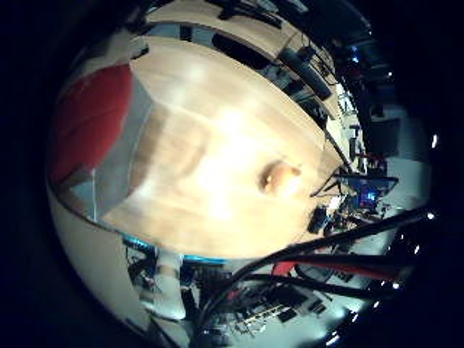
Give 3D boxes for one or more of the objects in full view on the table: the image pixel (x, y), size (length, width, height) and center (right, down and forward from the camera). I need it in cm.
round wooden object: [283, 179]; [10.5, 9.1, 10.0]; [15.6, 2.0, 34.7] cm

